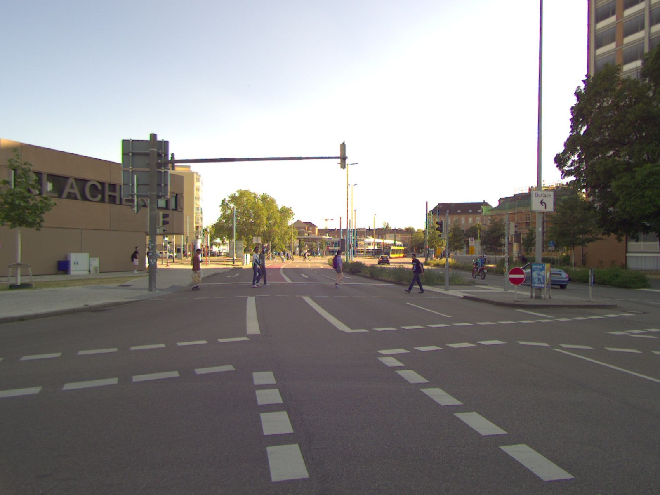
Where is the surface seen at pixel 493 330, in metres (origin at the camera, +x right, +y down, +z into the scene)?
(3.30, 1.61, 8.20)

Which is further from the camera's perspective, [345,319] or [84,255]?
[84,255]

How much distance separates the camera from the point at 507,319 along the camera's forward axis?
32.2 feet

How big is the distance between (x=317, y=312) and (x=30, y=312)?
270 inches

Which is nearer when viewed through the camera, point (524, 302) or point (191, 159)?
point (524, 302)

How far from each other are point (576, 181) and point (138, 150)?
33.6 m

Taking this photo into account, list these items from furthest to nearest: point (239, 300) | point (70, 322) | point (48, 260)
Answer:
1. point (48, 260)
2. point (239, 300)
3. point (70, 322)

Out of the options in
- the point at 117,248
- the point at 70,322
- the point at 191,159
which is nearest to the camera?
the point at 70,322

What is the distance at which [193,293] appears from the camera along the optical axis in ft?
48.2

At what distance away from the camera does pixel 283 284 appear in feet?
59.3

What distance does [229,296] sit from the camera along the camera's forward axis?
43.5 feet

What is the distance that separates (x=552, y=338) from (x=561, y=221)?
2576 cm

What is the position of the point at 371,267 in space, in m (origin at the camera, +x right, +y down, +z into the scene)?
(2.94, 1.37, 28.61)

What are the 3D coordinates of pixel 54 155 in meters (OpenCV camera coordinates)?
(-17.21, -5.51, 25.33)

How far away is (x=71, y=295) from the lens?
13092mm

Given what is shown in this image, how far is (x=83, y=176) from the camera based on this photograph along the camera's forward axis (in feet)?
87.9

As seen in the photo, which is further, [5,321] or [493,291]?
[493,291]

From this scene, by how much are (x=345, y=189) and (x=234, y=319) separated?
138 feet

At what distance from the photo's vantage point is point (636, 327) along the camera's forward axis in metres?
9.28

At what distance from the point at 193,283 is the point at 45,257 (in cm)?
1353

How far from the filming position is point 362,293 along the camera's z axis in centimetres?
1490

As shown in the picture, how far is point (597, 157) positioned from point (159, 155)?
100ft

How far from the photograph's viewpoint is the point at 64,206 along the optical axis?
2574 cm
